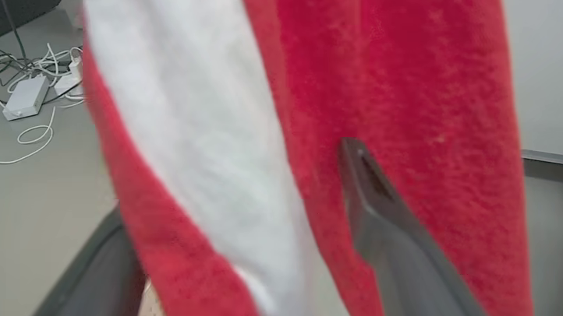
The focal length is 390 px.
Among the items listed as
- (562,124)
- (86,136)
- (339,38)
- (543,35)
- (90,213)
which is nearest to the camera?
(339,38)

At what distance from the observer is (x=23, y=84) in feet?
3.943

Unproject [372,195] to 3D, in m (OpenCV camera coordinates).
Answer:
(0.019, 0.008, 0.083)

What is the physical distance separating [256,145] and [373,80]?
0.053 metres

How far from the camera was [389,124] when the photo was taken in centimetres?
11.1

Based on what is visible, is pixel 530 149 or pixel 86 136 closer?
pixel 530 149

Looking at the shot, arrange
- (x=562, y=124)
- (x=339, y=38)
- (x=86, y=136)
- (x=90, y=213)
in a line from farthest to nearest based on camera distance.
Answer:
(x=86, y=136), (x=90, y=213), (x=562, y=124), (x=339, y=38)

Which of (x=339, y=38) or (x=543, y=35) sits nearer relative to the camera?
(x=339, y=38)

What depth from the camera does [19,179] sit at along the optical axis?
88.8cm

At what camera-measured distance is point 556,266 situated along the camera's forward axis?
62.6 cm

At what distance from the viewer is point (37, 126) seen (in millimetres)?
1054

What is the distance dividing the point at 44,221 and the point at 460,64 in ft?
2.906

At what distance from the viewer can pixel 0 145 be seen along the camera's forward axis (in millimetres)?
999

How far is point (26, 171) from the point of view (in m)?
0.908

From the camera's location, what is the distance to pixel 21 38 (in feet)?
5.317

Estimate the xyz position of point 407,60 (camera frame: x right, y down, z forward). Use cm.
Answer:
(3.5, -2.7, 10.6)

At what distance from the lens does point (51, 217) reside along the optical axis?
0.788 metres

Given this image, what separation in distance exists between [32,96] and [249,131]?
4.369 ft

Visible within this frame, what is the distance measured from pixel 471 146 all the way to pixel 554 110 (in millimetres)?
687

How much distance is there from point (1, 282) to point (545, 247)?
952mm

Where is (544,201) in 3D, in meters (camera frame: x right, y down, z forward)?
(0.491, 0.082, 0.727)

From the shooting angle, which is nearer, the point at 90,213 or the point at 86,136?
the point at 90,213

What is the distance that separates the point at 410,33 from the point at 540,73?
0.653 m
